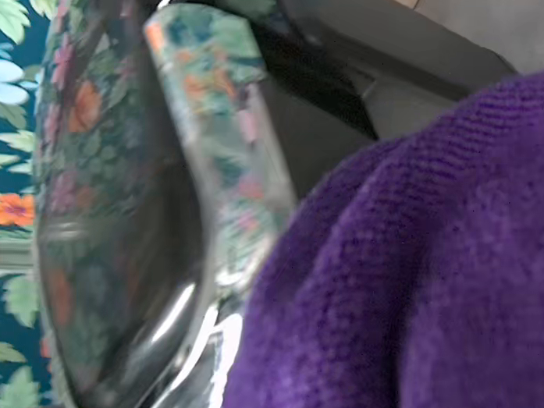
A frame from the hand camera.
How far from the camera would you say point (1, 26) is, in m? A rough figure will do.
0.66 m

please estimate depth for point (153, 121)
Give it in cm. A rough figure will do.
16 cm

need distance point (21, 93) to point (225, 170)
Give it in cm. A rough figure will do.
68 cm

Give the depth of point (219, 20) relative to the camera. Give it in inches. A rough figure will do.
7 in

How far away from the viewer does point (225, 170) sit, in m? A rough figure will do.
0.14 m

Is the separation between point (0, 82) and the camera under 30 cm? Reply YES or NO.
NO

